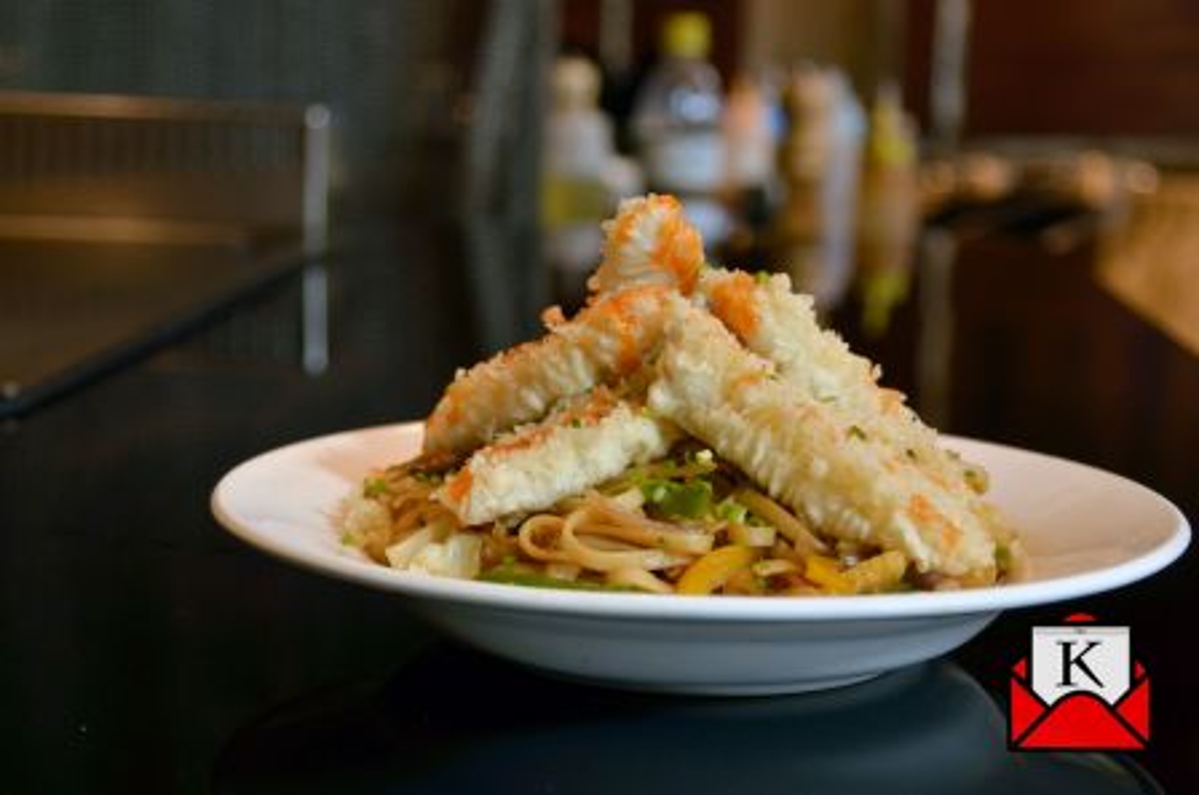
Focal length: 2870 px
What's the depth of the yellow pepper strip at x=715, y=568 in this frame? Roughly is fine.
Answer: About 31 in.
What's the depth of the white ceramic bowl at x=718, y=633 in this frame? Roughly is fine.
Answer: About 29 in.
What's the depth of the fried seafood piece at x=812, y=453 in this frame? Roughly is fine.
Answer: About 31 in.
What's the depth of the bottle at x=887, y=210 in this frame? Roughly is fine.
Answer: About 106 in.
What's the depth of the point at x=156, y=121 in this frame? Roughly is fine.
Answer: About 84 in.
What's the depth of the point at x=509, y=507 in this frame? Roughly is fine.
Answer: About 32 in.
